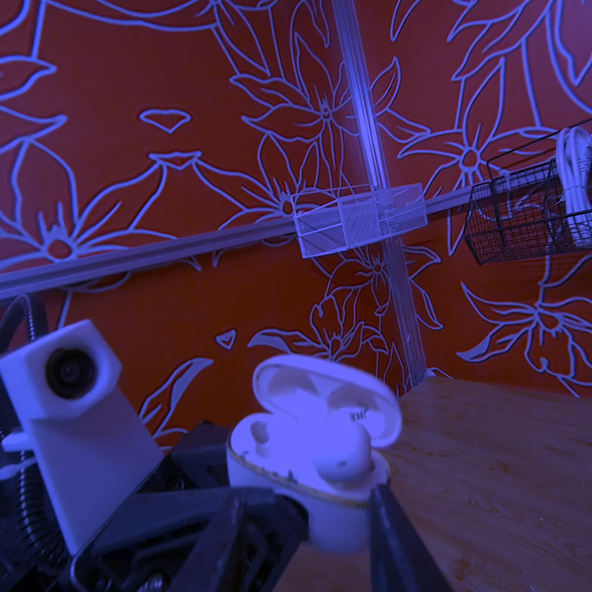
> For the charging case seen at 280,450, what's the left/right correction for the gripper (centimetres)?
0.8 centimeters left
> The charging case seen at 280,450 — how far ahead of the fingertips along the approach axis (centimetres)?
1.8 centimeters
